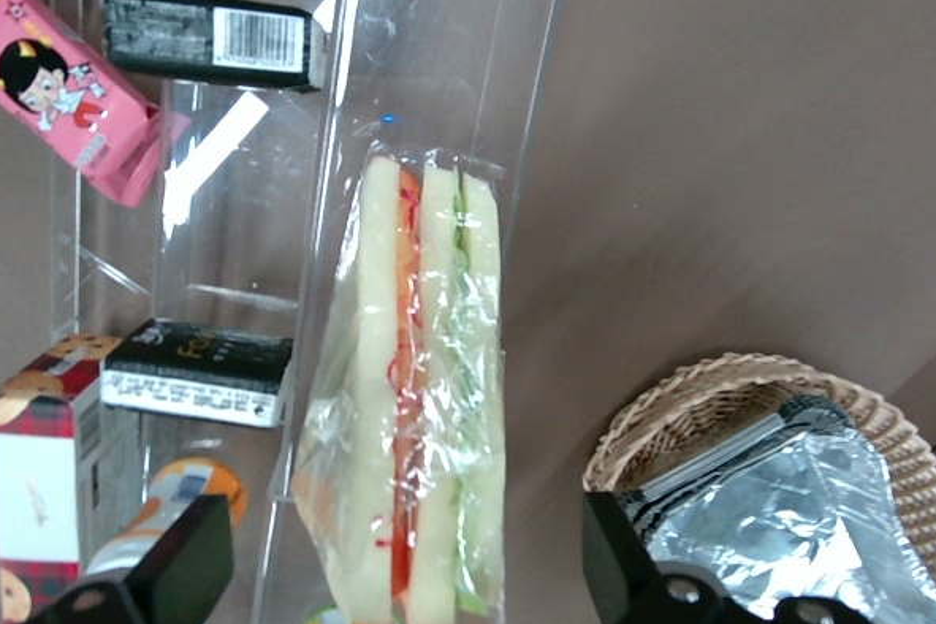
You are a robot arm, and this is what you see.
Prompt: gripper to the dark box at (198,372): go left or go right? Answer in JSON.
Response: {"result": "left"}

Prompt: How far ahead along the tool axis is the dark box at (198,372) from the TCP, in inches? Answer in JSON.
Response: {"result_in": 4.1}

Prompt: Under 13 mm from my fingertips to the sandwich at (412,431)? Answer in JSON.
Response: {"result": false}

